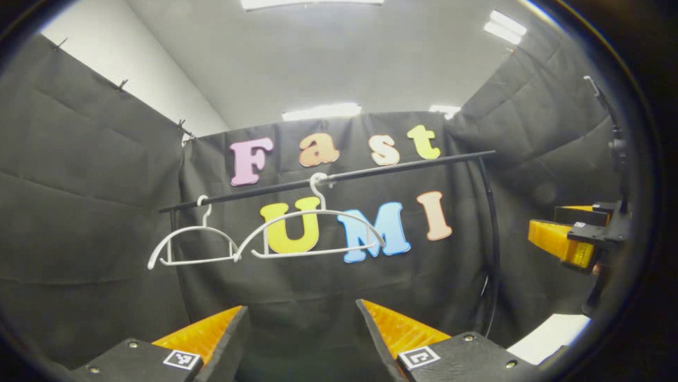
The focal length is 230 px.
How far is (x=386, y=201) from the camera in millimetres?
1155

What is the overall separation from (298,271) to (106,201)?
96.6 cm

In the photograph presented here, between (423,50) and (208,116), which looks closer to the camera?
(423,50)

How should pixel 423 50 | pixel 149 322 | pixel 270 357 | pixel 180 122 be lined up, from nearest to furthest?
pixel 149 322, pixel 270 357, pixel 180 122, pixel 423 50

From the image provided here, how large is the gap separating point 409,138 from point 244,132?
106.7cm

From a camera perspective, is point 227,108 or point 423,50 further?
point 227,108

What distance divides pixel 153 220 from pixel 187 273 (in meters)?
0.365

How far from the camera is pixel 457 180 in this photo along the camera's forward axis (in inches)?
45.29

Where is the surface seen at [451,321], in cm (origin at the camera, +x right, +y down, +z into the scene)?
(60.4, 71.6, 83.6)

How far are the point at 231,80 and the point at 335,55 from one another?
4.625 feet

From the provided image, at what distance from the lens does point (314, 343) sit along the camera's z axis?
2.819 feet

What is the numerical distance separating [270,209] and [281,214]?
67 mm

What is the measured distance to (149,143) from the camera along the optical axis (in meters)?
0.892

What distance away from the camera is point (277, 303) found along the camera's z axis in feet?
2.991

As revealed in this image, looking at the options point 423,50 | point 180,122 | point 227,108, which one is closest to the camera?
point 180,122

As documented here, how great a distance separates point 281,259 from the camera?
39.64 inches

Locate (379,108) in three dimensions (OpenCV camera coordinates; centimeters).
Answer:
(70.4, -150.1, 335.2)

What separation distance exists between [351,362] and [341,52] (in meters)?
3.238

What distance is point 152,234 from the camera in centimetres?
77.7

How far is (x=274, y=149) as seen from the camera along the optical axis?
131.2 centimetres

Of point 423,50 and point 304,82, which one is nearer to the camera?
point 423,50

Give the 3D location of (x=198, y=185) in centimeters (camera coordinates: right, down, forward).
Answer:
(-81.8, -3.9, 112.0)

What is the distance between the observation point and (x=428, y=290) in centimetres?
93.0
